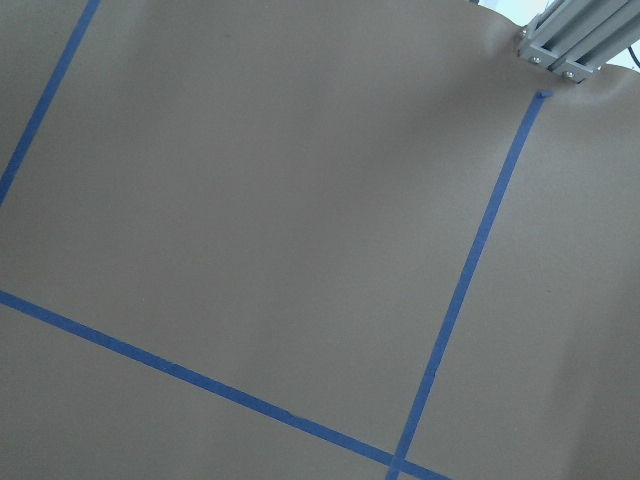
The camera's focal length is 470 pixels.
In camera coordinates, point [244, 122] has a depth of 406 millimeters.
Between point [558, 19] and point [481, 155], the object deeper in the scene is point [481, 155].
The distance between the lens and point [415, 454] is 393 millimeters.
